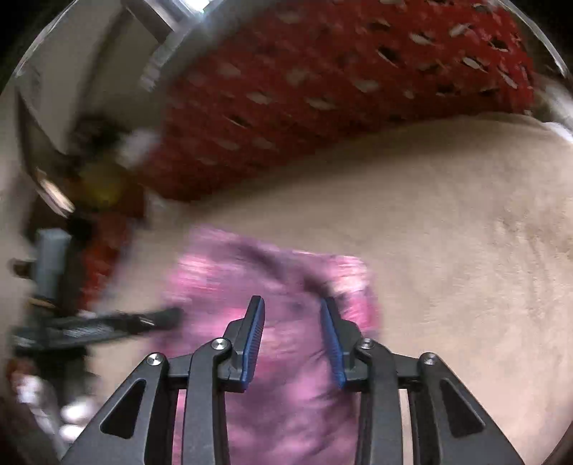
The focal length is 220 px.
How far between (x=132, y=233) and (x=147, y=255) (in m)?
0.333

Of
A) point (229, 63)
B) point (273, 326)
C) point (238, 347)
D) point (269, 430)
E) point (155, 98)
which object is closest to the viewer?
point (238, 347)

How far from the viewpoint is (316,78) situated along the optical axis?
26.6cm

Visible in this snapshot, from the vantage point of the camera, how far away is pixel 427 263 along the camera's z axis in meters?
0.132

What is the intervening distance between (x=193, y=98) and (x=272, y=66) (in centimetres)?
17.4

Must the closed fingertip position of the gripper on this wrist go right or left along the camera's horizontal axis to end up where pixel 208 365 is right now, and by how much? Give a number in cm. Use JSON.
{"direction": "left", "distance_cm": 2.9}

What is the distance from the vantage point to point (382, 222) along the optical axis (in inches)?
6.86

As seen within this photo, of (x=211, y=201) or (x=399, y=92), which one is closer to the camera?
(x=399, y=92)

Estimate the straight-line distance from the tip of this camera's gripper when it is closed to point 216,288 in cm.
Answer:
8.4

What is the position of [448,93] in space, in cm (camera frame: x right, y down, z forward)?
(24.0, -22.7, 20.7)

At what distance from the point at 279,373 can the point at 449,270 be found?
135 mm

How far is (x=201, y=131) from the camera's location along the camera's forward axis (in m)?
0.389

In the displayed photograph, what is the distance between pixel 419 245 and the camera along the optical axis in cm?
14.4

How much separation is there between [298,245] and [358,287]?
8.4 centimetres

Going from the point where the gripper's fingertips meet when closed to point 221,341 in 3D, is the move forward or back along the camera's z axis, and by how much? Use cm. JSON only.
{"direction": "back", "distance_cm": 5.1}

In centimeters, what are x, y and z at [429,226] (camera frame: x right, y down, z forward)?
(11.0, -1.3, 14.7)

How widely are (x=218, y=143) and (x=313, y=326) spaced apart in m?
0.406

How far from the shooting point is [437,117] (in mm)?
246

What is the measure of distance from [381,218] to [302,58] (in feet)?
0.888

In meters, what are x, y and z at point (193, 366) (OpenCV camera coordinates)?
(-0.033, 0.043, 0.062)

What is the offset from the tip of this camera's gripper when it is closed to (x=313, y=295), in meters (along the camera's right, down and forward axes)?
(0.016, 0.001, 0.028)

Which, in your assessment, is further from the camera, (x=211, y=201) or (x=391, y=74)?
(x=211, y=201)

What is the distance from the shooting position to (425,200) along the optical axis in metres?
0.163

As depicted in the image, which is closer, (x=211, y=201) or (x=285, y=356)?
(x=285, y=356)

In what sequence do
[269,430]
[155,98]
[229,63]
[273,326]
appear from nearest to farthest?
[269,430]
[273,326]
[229,63]
[155,98]

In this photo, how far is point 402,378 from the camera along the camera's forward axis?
61mm

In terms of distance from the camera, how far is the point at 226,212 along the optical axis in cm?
34.8
